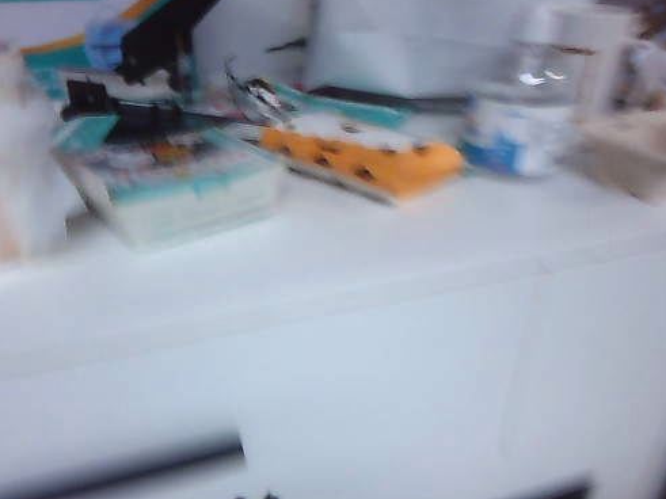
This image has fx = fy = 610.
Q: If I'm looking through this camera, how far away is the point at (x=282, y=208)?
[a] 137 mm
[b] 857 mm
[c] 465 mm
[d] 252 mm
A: c
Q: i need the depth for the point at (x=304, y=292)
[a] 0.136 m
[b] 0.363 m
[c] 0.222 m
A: b
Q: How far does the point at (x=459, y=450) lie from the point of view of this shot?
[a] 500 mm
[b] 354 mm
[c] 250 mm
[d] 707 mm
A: a
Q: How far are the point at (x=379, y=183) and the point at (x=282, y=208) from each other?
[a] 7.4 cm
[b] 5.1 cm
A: a
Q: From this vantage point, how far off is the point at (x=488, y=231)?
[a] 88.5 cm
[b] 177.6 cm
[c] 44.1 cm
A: c
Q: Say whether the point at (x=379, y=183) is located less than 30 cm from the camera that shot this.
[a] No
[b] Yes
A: a
